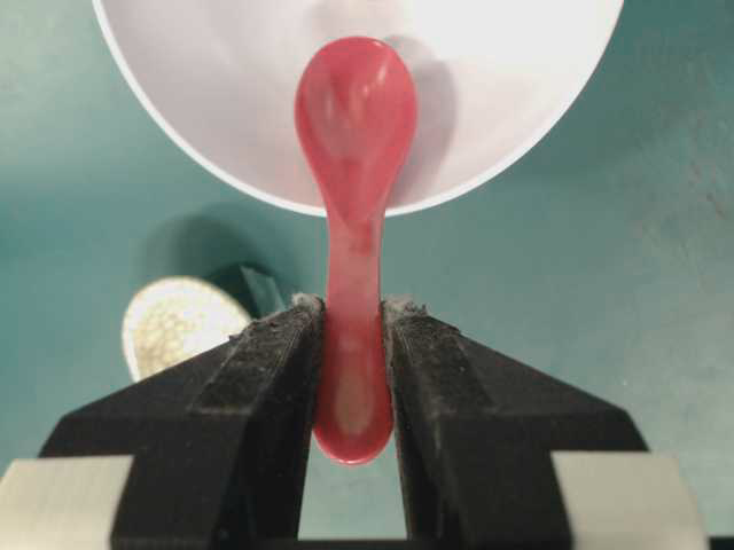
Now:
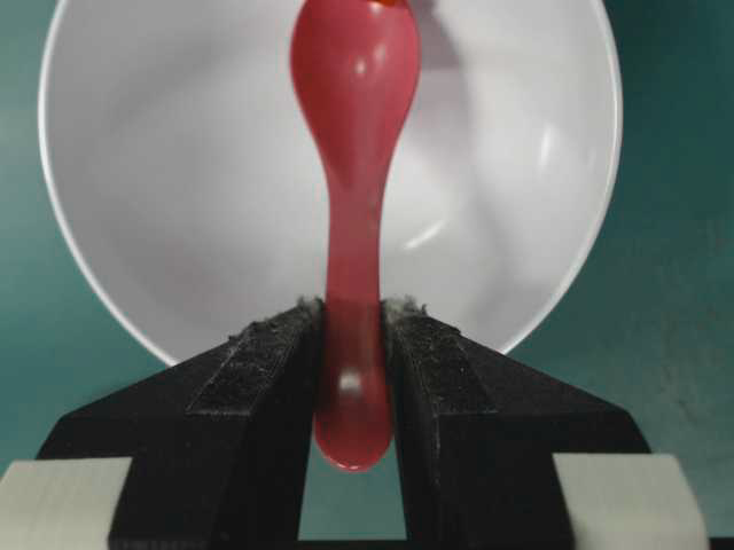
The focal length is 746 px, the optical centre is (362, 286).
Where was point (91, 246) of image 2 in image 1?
[142, 73]
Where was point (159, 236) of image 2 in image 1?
[205, 64]
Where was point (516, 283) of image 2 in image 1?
[537, 85]
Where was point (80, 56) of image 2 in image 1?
out of view
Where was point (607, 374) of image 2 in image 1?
[639, 180]
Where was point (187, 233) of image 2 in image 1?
[230, 60]
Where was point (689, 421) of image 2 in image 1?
[721, 222]
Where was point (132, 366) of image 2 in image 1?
[196, 196]
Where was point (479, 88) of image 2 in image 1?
out of view
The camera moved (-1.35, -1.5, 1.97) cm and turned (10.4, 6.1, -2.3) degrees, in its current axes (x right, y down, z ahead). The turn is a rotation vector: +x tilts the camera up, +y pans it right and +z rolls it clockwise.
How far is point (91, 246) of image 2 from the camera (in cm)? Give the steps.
In image 1: (142, 73)
Lens distortion: small
Corrected for the turn = (142, 73) rotated by (-10.4, -6.1, 2.3) degrees = (68, 199)
Disparity in y = 199 - 246 = -47 px
Pixels from centre = 199 - 286 = -87 px
Depth = (focal length × move down - pixels from centre × move ahead) / disparity = (746 × (-1.5) - (-87) × 1.97) / (-47) = (-1119 - (-171.39)) / (-47) = -947.61 / (-47) = 20.2 cm
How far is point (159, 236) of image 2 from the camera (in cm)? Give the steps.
In image 1: (205, 64)
Lens distortion: small
Corrected for the turn = (205, 64) rotated by (-10.4, -6.1, 2.3) degrees = (134, 194)
Disparity in y = 194 - 236 = -42 px
Pixels from centre = 194 - 286 = -92 px
Depth = (focal length × move down - pixels from centre × move ahead) / disparity = (746 × (-1.5) - (-92) × 1.97) / (-42) = (-1119 - (-181.24)) / (-42) = -937.76 / (-42) = 22.3 cm
